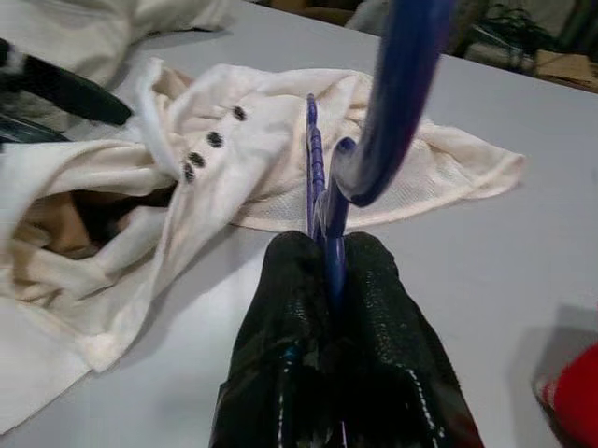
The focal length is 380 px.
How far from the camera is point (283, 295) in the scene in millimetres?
66

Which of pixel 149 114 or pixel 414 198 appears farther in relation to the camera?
pixel 414 198

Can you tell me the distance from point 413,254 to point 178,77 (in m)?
0.229

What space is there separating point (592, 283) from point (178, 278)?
27.6 centimetres

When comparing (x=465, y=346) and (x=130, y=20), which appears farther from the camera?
(x=130, y=20)

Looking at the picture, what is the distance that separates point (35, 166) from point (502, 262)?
11.12 inches

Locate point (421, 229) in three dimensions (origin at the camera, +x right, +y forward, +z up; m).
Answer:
(0.094, 0.283, -0.006)

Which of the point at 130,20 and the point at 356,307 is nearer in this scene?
the point at 356,307

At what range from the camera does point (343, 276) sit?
0.076 meters

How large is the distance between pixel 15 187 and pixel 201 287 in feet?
0.340

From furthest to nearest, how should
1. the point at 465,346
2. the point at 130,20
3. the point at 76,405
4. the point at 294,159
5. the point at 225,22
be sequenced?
the point at 225,22 > the point at 130,20 > the point at 294,159 > the point at 465,346 > the point at 76,405

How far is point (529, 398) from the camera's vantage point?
194 mm

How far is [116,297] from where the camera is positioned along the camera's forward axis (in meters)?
0.210

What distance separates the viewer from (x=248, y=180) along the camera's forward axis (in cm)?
24.3

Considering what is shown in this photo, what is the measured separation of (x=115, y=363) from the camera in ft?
0.603

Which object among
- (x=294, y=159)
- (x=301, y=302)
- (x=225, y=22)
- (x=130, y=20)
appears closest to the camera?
(x=301, y=302)

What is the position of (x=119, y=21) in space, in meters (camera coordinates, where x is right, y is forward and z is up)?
(-0.203, 0.433, 0.231)

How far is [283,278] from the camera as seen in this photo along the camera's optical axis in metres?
0.070

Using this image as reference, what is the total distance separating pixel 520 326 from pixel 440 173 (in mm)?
155

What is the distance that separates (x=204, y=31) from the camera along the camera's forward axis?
575 millimetres

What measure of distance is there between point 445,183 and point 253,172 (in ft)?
0.584

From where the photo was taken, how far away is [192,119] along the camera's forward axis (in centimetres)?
25.8

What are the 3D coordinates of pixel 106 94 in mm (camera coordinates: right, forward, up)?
(-144, 288, 97)
